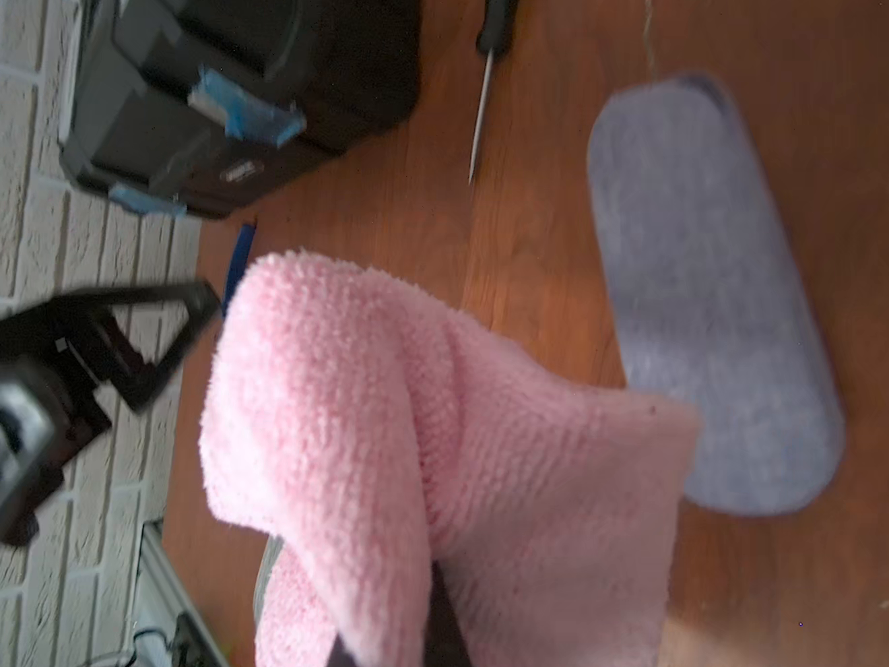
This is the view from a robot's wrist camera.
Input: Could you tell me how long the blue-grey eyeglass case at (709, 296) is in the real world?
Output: 0.165 m
